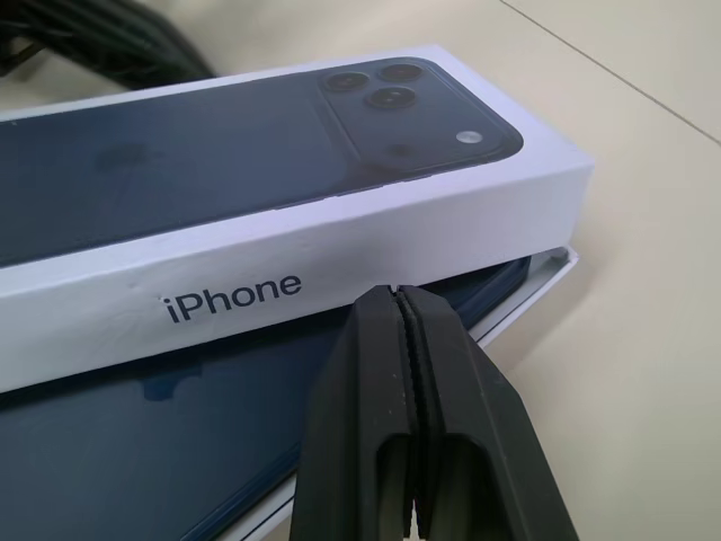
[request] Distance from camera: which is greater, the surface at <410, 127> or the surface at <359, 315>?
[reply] the surface at <410, 127>
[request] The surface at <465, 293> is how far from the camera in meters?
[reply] 0.114m
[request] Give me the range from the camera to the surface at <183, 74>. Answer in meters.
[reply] 0.167m
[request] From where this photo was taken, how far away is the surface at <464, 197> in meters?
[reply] 0.102m
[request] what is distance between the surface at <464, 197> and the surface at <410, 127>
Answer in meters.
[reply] 0.032m
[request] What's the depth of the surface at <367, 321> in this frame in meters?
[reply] 0.075m
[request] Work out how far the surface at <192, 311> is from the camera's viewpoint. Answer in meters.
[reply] 0.097m
